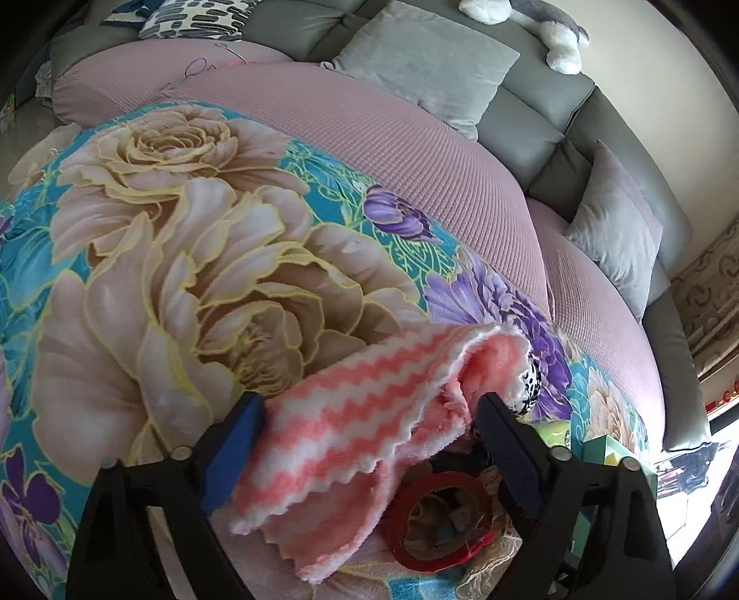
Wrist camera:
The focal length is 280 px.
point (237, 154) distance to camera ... 20cm
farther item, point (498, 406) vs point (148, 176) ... point (148, 176)
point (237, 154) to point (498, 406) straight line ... 26cm
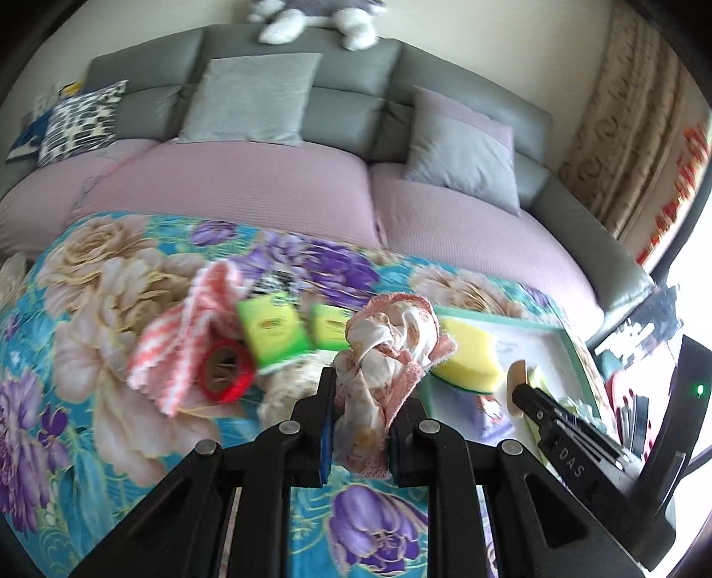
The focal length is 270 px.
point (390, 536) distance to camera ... 17cm
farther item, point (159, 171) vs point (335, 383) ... point (159, 171)
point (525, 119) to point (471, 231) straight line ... 81cm
